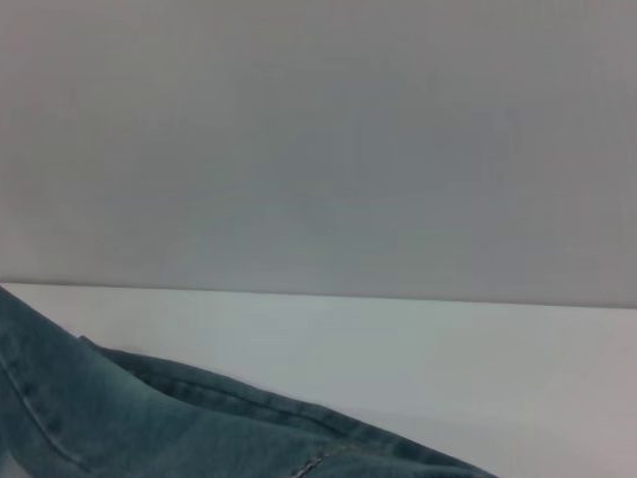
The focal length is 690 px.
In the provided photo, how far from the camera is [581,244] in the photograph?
0.376 metres

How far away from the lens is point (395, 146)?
391mm

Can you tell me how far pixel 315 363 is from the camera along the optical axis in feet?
1.455

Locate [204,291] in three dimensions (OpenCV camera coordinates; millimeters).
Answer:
(-95, 44, 579)

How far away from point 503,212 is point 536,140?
0.051m

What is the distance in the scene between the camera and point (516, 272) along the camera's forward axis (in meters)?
0.408

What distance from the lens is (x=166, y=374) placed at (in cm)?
45.8

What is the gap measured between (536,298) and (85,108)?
0.333m

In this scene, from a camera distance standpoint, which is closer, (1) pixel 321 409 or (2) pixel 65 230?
(1) pixel 321 409

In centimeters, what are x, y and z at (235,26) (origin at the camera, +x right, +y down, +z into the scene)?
(-4.6, -11.9, 39.2)

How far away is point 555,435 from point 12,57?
43.1 cm

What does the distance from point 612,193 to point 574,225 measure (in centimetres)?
2.9

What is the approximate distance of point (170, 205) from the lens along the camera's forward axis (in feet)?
1.726

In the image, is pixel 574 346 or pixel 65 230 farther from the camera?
pixel 65 230

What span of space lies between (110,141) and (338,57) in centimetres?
21.4

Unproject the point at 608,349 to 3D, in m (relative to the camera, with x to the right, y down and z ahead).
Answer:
(0.152, 0.057, 0.362)

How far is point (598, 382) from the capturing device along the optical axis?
1.138ft

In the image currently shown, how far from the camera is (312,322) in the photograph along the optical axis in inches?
19.02

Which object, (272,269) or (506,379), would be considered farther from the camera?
(272,269)

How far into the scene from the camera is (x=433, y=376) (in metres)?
0.394

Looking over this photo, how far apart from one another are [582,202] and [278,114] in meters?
0.180
